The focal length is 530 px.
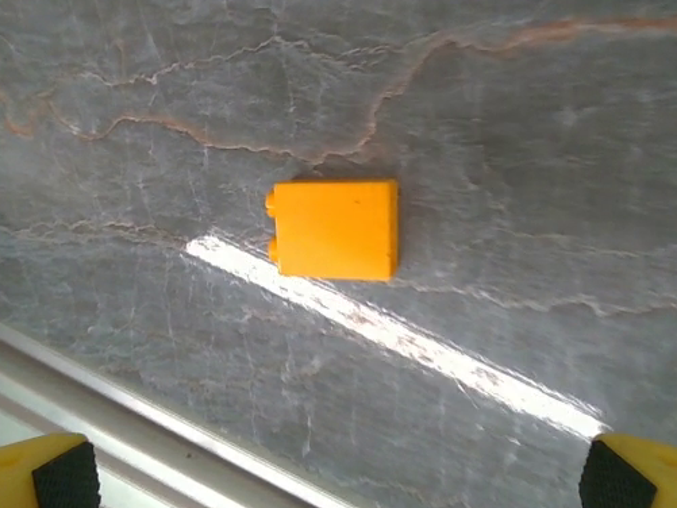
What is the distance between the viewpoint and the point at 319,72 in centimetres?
17.6

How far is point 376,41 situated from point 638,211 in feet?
0.319

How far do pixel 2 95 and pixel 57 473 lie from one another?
0.606 feet

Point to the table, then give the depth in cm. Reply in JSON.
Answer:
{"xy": [547, 102], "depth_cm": 16.1}

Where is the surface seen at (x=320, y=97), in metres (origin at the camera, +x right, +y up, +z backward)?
(-0.006, 0.052, -0.177)

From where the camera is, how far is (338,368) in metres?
0.197

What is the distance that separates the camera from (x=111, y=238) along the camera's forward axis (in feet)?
0.690

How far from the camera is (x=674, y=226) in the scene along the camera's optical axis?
0.159m

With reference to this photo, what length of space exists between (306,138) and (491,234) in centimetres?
7.0

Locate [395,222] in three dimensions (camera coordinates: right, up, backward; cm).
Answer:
(1.9, 1.0, -17.5)

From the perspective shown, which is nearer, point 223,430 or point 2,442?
point 223,430

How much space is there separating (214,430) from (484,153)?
15.2cm

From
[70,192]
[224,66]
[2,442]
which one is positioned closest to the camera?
[224,66]

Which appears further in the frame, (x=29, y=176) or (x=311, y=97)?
(x=29, y=176)

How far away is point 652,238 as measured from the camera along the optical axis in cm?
16.1

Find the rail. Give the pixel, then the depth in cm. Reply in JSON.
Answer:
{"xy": [103, 385], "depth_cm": 22.8}

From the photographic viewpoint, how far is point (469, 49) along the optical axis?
163 mm

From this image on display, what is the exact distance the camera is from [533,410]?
0.182m

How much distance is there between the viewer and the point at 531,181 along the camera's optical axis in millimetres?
167
